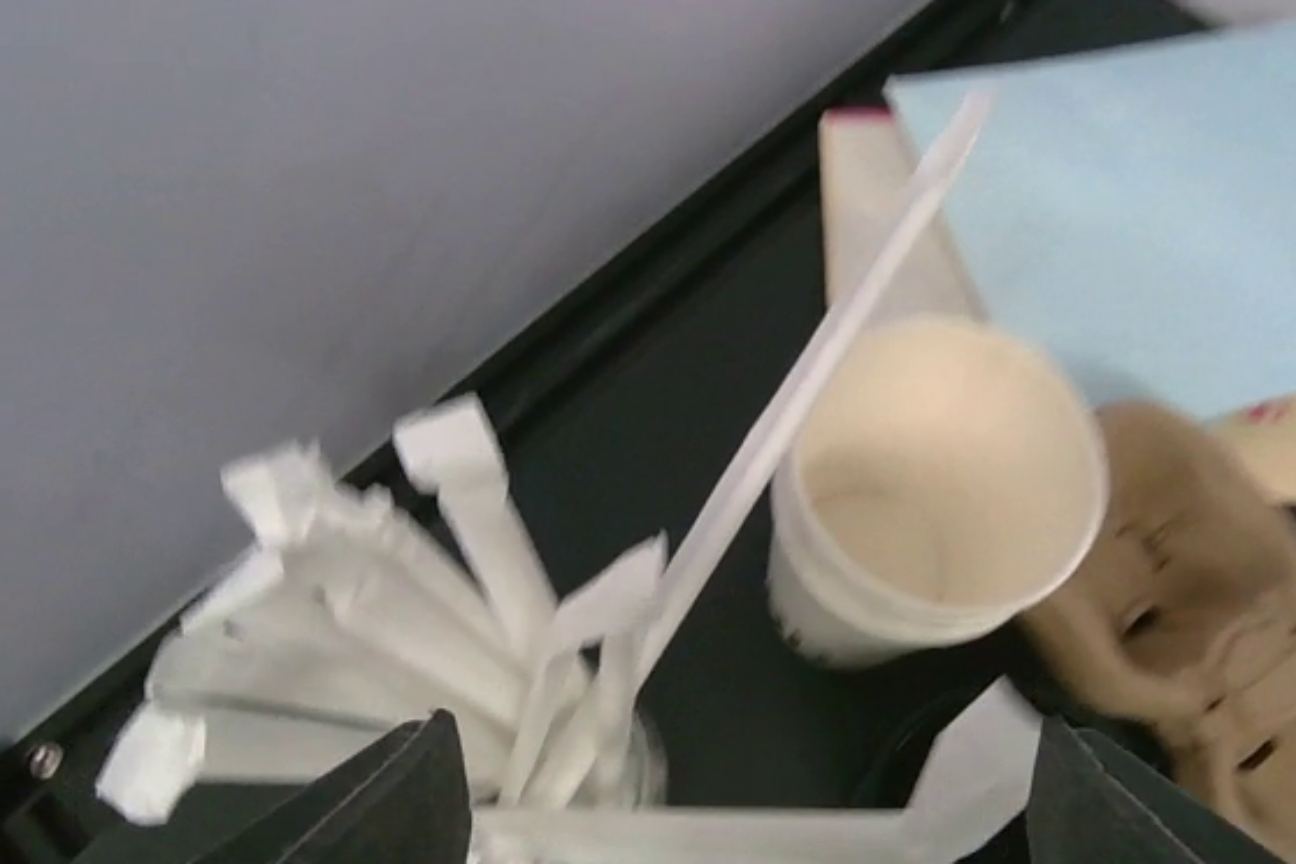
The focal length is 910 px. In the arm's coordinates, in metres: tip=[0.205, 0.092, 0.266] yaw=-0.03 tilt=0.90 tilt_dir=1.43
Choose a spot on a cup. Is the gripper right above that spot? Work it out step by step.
Cup: at (941, 486)
Where the gripper would land: (698, 820)
Gap right in the image: about 0.092 m
Gap up in the image: about 0.122 m
Image right, in the arm's axes = (cos(yaw), sin(yaw)) = (cos(-0.03), sin(-0.03)) = (1.000, -0.030)
Image up, in the arm's axes = (-sin(yaw), cos(yaw)) = (0.030, 1.000)
Move = gap right * image right + gap up * image up = 0.092 * (1.000, -0.030) + 0.122 * (0.030, 1.000) = (0.096, 0.119) m
Goal = tip + move = (0.205, 0.092) + (0.096, 0.119) = (0.301, 0.211) m
Distance to move = sqrt(0.096^2 + 0.119^2) = 0.153 m
Lined up (within 0.02 m)? 0.153 >= 0.02, so no
